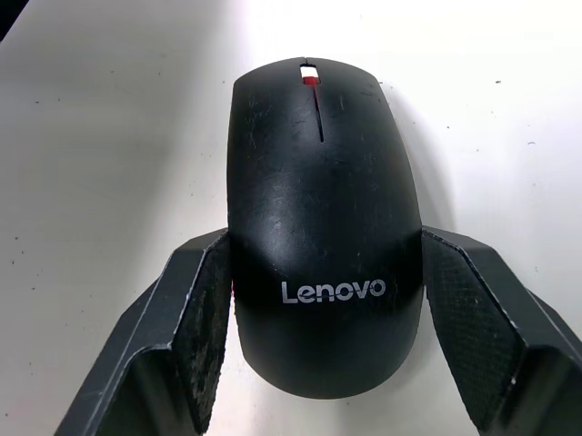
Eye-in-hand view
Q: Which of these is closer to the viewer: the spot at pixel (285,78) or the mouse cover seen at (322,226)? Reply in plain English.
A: The mouse cover seen at (322,226) is in front.
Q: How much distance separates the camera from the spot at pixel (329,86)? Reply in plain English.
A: The spot at pixel (329,86) sits about 0.112 m away.
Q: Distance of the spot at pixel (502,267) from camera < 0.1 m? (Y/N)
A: Y
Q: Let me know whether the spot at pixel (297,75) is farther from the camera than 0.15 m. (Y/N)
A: N
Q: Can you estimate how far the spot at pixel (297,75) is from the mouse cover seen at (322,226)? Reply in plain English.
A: Roughly 0.055 m.
